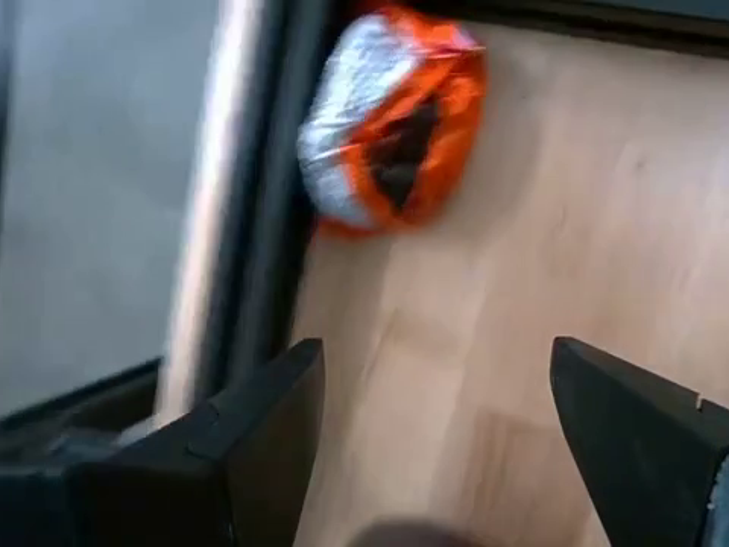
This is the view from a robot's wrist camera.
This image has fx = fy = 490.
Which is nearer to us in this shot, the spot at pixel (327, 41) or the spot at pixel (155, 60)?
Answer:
The spot at pixel (327, 41)
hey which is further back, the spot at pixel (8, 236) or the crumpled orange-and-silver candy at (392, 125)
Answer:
The spot at pixel (8, 236)
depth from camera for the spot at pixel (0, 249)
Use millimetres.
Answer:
~1400 mm
